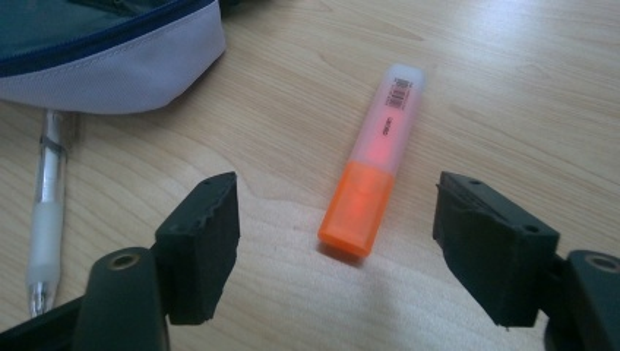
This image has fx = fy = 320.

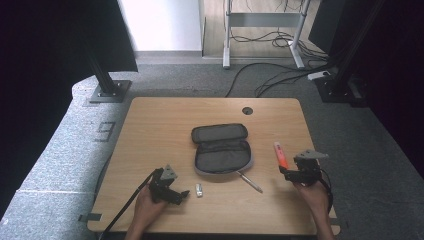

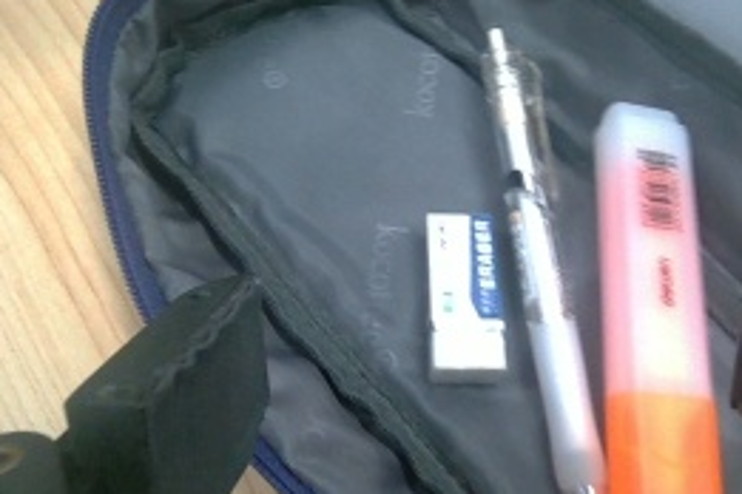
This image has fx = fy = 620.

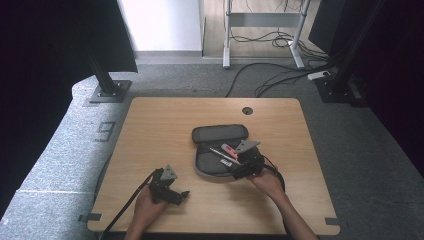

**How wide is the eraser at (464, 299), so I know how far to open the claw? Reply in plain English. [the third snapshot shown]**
Approximately 17 millimetres.

